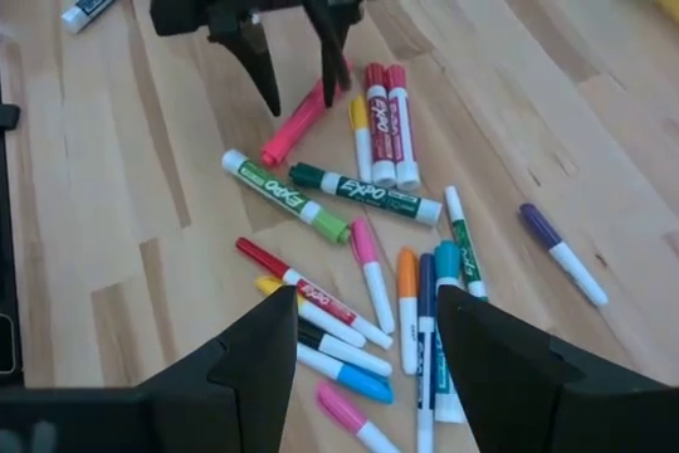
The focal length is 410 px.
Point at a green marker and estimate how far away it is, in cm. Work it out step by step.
Location: (333, 228)
Endpoints: (224, 155), (348, 238)
Span in the image = √((348 - 224)² + (238 - 155)²) = 149 px
Physical span ≈ 12.2 cm
Depth = focal length × physical span / span in the image = 410 × 12.2 / 149 = 33.6 cm
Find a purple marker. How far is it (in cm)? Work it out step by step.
Location: (541, 227)
Endpoints: (522, 204), (603, 305)
Span in the image = √((603 - 522)² + (305 - 204)²) = 129 px
Physical span ≈ 8.9 cm
Depth = focal length × physical span / span in the image = 410 × 8.9 / 129 = 28.3 cm
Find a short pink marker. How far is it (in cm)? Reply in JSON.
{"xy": [311, 108], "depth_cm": 35.1}
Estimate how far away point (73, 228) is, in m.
0.333
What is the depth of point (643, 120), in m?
0.346
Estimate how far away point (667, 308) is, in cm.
28.6
